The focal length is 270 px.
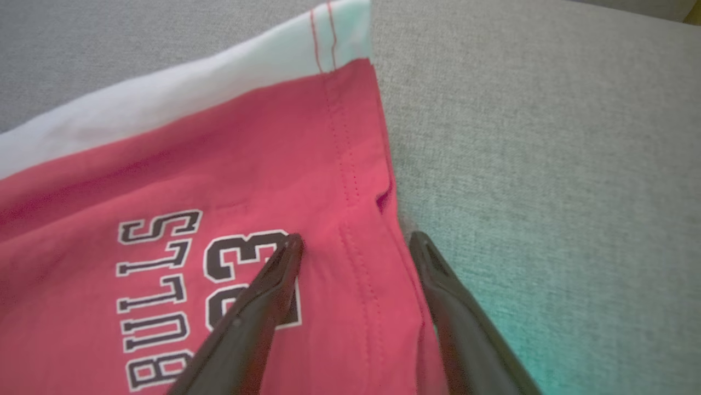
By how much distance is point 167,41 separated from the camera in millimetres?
138

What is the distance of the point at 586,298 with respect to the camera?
86 mm

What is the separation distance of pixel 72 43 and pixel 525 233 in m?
0.258

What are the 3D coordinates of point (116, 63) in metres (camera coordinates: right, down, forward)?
(-0.124, -0.083, 0.137)

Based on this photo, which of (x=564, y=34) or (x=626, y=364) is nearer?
(x=626, y=364)

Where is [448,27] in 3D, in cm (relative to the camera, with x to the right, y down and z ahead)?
(4.6, -9.1, 12.5)

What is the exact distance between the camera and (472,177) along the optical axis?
10.0cm

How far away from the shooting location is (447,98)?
0.111 metres

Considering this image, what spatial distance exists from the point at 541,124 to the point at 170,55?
17.6 cm

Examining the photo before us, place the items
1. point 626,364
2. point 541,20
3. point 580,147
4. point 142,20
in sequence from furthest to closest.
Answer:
point 142,20 > point 541,20 > point 580,147 > point 626,364

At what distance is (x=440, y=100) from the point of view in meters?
0.111

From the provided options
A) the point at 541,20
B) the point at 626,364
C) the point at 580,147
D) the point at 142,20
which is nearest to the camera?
the point at 626,364

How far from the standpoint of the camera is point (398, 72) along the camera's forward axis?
11.8 centimetres

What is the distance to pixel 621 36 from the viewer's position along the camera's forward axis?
11.7cm

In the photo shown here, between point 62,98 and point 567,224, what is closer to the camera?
point 567,224

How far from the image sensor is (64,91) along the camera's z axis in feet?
0.445

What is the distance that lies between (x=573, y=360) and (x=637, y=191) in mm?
66

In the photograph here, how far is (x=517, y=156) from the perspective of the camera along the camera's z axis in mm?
101

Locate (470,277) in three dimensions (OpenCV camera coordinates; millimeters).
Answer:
(40, 19, 91)

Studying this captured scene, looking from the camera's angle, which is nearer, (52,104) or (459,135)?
(459,135)

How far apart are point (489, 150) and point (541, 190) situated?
24mm

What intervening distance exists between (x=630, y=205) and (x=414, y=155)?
0.260 ft

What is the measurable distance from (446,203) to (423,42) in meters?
0.079
